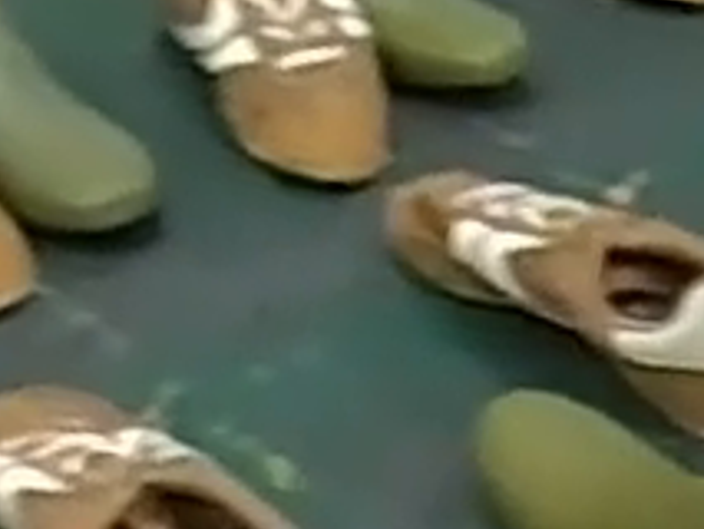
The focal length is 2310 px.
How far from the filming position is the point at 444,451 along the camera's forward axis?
1.010 m

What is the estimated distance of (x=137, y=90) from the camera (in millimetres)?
1310

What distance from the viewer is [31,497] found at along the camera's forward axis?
909mm

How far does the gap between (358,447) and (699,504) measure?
0.186m

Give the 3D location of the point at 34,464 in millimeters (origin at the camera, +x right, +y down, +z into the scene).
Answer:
(-127, 80, 927)

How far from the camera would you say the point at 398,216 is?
1.141 meters

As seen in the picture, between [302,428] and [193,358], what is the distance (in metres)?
0.077

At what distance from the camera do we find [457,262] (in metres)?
1.087

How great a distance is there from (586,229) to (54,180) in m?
0.274

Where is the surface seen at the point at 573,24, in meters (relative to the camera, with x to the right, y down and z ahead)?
(0.135, -0.146, 1.408)

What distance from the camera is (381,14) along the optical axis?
1256 mm

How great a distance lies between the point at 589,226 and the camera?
1055mm

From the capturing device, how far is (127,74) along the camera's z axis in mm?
1325

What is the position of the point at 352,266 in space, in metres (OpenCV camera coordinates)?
(0.000, 0.001, 1.153)

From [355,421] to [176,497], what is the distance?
0.477 feet

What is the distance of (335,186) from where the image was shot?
3.983 feet
